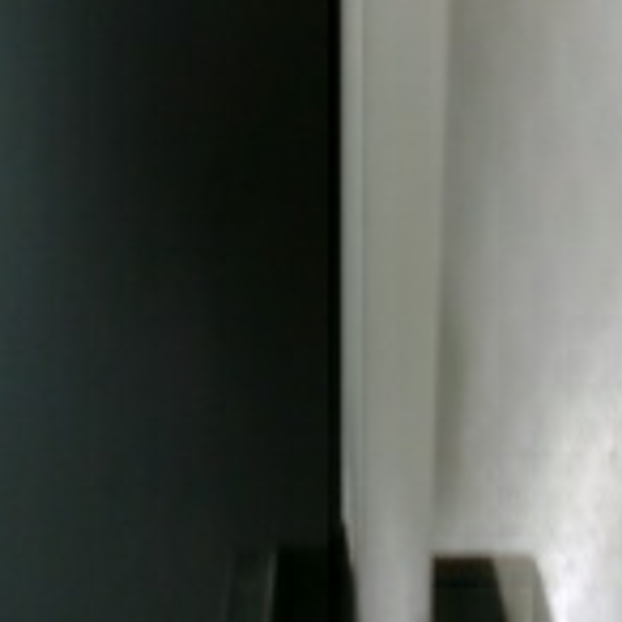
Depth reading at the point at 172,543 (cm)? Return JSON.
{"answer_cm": 12.1}
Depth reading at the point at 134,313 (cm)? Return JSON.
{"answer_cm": 11.1}
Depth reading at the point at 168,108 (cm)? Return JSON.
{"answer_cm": 10.3}
